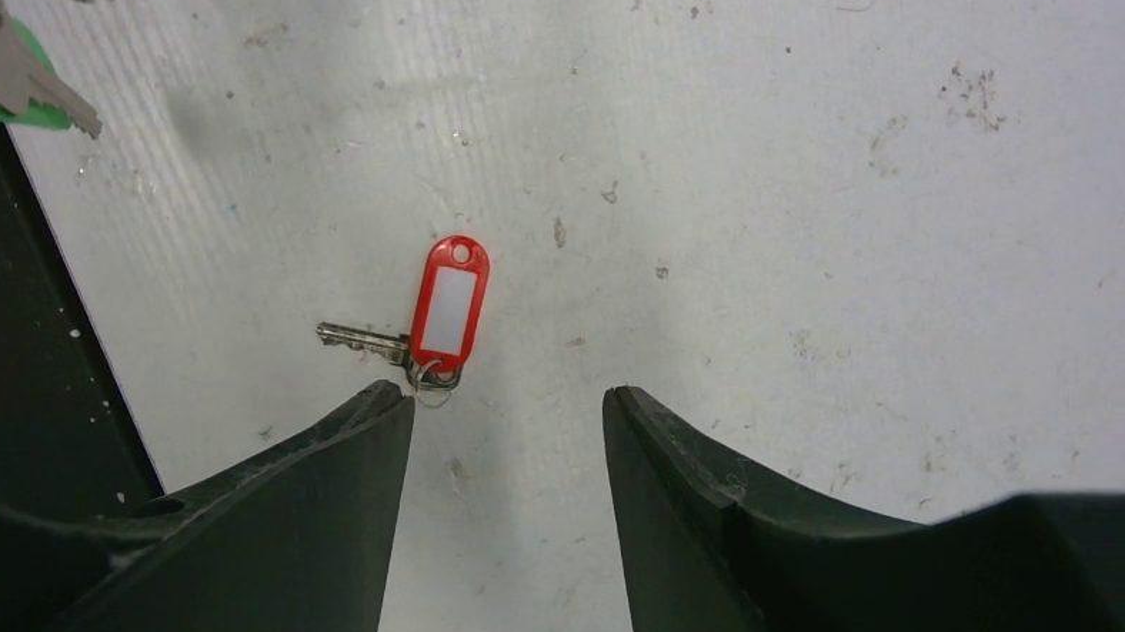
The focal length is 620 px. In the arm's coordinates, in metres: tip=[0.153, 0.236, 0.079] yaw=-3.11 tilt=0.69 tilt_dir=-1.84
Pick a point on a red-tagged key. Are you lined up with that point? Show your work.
Red-tagged key: pixel (456, 268)
Spot straight below the gripper: (455, 324)
Error right in the picture ≈ 0.001 m
Error up in the picture ≈ 0.020 m
Picture right, in the arm's axes = (cos(yaw), sin(yaw)) = (cos(-3.11), sin(-3.11)) = (-1.000, -0.032)
Picture up, in the arm's axes = (-sin(yaw), cos(yaw)) = (0.032, -1.000)
Move = error right * picture right + error up * picture up = 0.001 * (-1.000, -0.032) + 0.020 * (0.032, -1.000) = (0.000, -0.020) m
New position = tip + move = (0.153, 0.236) + (0.000, -0.020) = (0.153, 0.216) m
Distance to move = sqrt(0.000^2 + (-0.020)^2) = 0.02000 m
Lined up (within 0.02 m)? 0.02000 >= 0.02, so no
